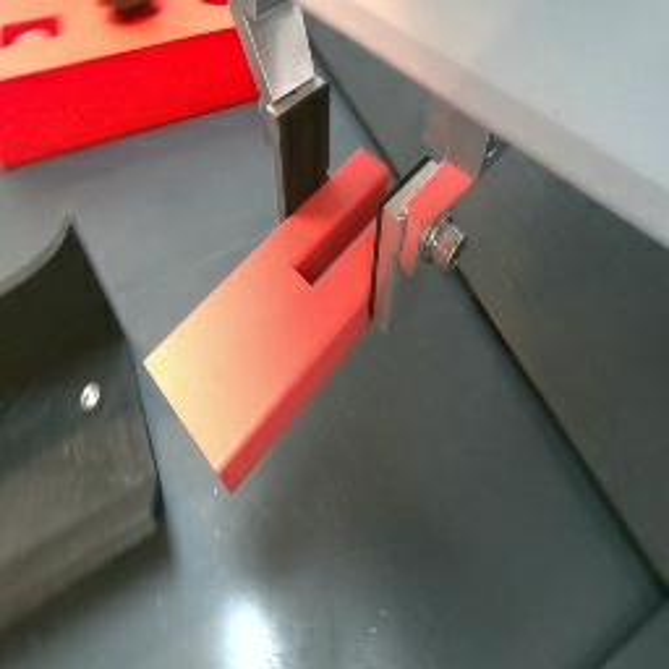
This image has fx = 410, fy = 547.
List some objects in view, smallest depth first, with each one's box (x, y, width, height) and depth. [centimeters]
1. black curved bracket: [0, 222, 157, 403]; 20.5 cm
2. red block with cutouts: [0, 0, 256, 167]; 28.7 cm

